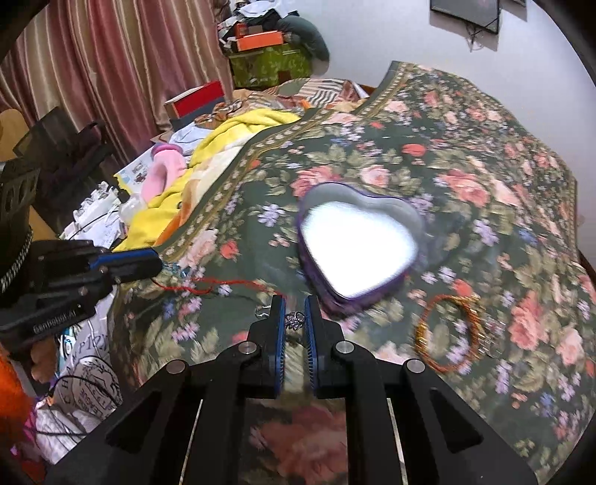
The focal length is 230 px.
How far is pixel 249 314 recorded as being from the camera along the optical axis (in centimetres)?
15.4

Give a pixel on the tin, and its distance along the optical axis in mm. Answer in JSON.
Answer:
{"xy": [372, 199], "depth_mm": 182}

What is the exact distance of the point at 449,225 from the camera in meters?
0.178

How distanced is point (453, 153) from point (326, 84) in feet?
2.922

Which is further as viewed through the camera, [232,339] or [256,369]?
[232,339]

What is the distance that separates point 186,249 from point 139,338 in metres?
0.115

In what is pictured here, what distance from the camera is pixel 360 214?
0.593 ft

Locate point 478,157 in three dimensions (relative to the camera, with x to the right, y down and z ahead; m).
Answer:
(0.319, -0.152, 0.270)

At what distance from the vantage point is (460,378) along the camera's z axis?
115 millimetres

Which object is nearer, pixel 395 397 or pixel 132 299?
pixel 395 397

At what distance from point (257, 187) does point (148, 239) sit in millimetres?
241

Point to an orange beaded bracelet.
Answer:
(443, 297)

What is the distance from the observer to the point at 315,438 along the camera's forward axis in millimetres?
104

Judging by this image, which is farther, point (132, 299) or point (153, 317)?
point (132, 299)

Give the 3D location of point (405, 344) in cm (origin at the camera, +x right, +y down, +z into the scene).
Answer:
(8.2, 6.9, 13.9)

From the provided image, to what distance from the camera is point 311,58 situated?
130.1 cm

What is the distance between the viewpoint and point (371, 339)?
145mm

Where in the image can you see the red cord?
(236, 281)

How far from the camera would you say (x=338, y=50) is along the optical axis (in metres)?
1.152

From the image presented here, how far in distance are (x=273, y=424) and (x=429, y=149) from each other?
0.313 metres
